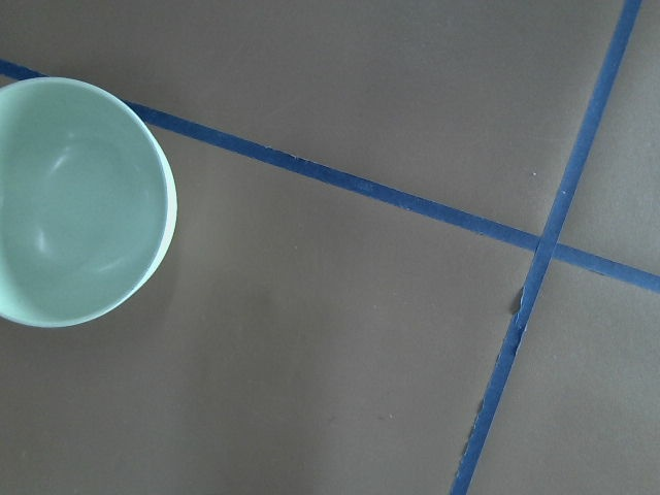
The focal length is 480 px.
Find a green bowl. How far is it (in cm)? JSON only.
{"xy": [88, 193], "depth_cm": 29.8}
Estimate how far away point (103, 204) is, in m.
0.30
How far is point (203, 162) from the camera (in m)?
0.31
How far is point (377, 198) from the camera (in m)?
0.30
